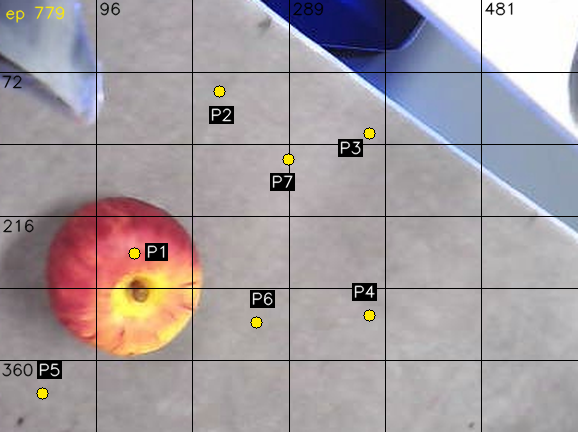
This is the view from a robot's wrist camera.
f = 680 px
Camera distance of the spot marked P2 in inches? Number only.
14.0
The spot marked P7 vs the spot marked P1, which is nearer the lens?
spot marked P1
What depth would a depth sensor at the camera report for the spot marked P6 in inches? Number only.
15.9
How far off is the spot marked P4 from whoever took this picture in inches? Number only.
16.8
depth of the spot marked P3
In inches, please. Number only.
15.3
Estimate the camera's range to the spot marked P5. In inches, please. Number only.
14.9
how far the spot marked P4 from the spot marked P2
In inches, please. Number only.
6.7
